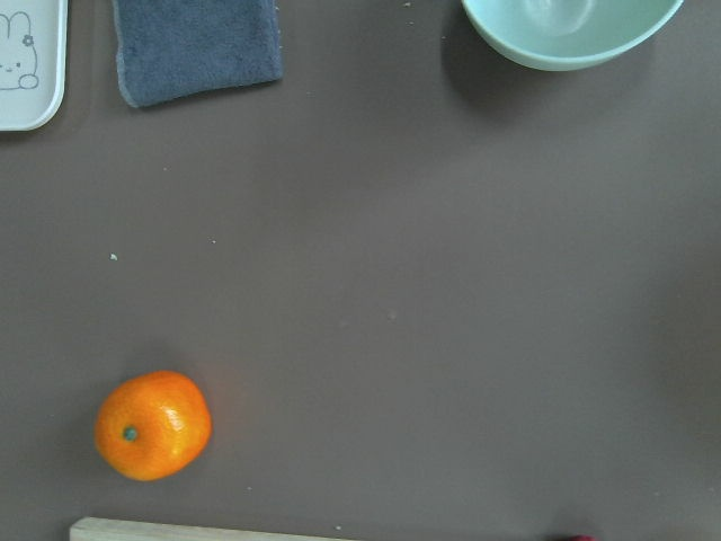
How far off is the point at (625, 424) from whoever took this picture?
33.3 cm
Can you tell if the point at (436, 70) is more than 80 cm away from the camera? Write 1 for yes and 0 for no.
0
What is the distance between the camera and the point at (193, 313)?
38.7 cm
From the camera's point of view, which is nearer: the point at (114, 236) or the point at (525, 201)?
the point at (525, 201)
What's the camera depth reading for the point at (499, 202)?
35.0 cm
